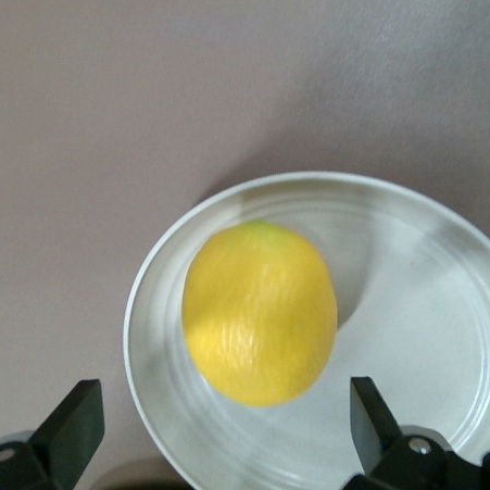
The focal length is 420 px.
Which half of the picture would contain the part of the plate located at column 438, row 328, right or left, after a flip that keeps the left and right edges where they are?
right
Turned upside down by a half turn, would the image show the plate located at column 438, row 328 in its left half?
yes
